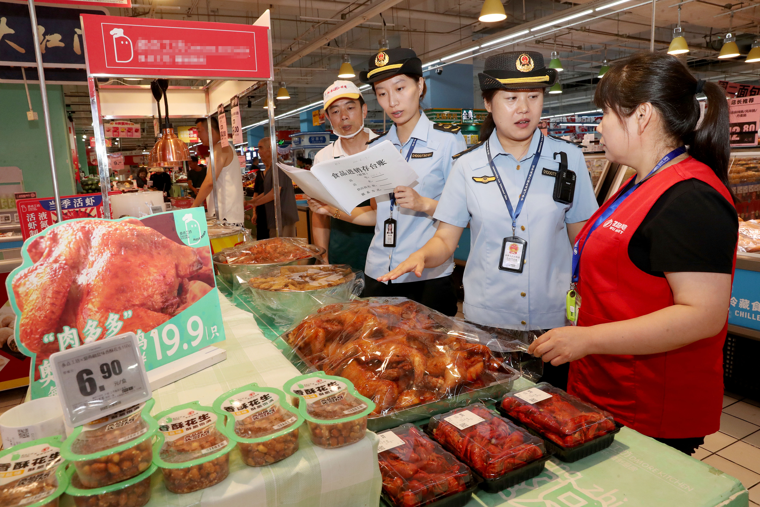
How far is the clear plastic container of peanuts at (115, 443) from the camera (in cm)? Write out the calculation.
Opposite edges: (63, 456), (156, 421)
Real size ~ 16.0 cm
Apparent size = sqrt((156 - 63)**2 + (456 - 421)**2) = 99 px
Focal length ~ 480 px
Distance from the camera = focal length * real size / apparent size = 480 * 16.0 / 99 = 77.6 cm
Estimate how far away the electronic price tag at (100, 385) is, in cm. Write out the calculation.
Opposite edges: (57, 391), (144, 366)
Real size ~ 16.0 cm
Apparent size = sqrt((144 - 57)**2 + (391 - 366)**2) = 91 px
Distance from the camera = focal length * real size / apparent size = 480 * 16.0 / 91 = 84.4 cm
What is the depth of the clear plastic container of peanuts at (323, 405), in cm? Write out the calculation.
Opposite edges: (315, 372), (354, 443)
Real size ~ 15.7 cm
Apparent size = sqrt((354 - 315)**2 + (443 - 372)**2) = 81 px
Distance from the camera = focal length * real size / apparent size = 480 * 15.7 / 81 = 93.0 cm
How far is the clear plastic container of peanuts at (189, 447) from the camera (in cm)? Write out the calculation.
Opposite edges: (194, 401), (194, 491)
Real size ~ 15.5 cm
Apparent size = 491 - 401 = 90 px
Distance from the camera = focal length * real size / apparent size = 480 * 15.5 / 90 = 82.7 cm
